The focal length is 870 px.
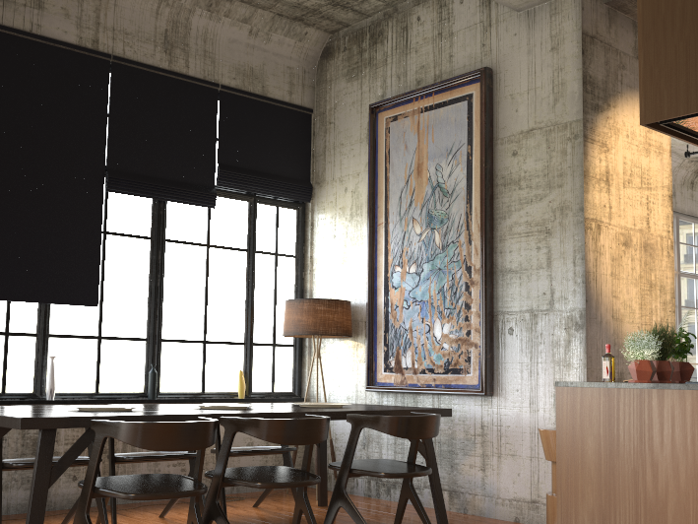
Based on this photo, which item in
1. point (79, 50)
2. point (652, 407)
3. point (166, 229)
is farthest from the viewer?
point (166, 229)

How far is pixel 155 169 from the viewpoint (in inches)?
353

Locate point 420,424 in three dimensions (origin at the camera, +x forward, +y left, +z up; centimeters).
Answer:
(635, -52, -118)

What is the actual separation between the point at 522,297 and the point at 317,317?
7.34ft

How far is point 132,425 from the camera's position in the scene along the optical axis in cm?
501

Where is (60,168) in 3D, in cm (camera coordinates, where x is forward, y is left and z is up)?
(831, 274, 88)

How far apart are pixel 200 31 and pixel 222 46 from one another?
30 centimetres

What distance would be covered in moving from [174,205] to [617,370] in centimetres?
473

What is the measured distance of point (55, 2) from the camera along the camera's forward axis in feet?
27.6

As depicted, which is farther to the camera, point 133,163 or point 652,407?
point 133,163

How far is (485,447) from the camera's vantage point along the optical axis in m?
8.02

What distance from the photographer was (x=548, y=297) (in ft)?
25.1

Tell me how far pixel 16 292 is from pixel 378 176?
3.84 m

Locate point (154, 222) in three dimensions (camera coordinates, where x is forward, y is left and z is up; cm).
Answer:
(900, 201, 41)

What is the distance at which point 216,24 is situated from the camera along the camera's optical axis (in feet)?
31.3

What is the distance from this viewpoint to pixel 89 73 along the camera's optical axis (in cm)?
859

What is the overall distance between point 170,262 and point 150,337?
815mm

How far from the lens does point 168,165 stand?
29.8 feet

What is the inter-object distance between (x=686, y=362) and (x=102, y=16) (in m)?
6.54

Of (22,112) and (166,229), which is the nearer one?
(22,112)

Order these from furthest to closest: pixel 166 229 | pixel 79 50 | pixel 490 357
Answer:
pixel 166 229 → pixel 79 50 → pixel 490 357

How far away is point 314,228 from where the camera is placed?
1025 centimetres

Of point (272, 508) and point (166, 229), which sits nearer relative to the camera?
point (272, 508)
